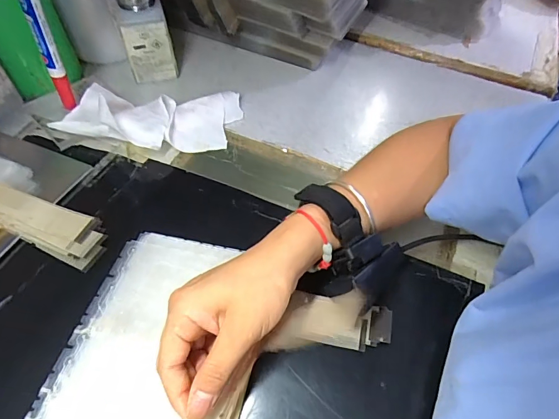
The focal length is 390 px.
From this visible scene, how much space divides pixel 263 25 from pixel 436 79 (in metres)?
0.243

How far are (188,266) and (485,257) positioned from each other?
0.897ft

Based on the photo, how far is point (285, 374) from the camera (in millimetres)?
293

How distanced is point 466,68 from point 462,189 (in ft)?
1.050

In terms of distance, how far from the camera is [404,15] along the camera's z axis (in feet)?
1.938

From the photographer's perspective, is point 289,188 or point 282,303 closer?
point 282,303

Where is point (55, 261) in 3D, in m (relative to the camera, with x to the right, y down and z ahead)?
(-0.195, 0.046, 0.355)

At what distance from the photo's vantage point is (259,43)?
1.751 ft

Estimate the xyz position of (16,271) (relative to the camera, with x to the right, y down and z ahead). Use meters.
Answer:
(-0.225, 0.054, 0.349)

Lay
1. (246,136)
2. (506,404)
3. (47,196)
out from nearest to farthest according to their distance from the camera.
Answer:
1. (506,404)
2. (47,196)
3. (246,136)

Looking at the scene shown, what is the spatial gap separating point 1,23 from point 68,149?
0.137 m

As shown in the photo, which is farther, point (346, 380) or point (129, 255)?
point (129, 255)

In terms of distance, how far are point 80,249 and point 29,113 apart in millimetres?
210

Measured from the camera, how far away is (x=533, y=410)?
0.661 ft

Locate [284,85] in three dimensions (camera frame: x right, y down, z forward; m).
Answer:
(0.007, -0.161, 0.513)

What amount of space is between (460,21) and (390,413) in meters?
0.534

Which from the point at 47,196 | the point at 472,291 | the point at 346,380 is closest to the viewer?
the point at 346,380

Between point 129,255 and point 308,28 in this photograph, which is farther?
point 308,28

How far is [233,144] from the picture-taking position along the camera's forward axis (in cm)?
45.2

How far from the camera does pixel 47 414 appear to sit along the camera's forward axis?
10.80 inches

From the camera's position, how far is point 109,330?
0.307 m

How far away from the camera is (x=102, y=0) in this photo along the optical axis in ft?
1.504

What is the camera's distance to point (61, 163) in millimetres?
423
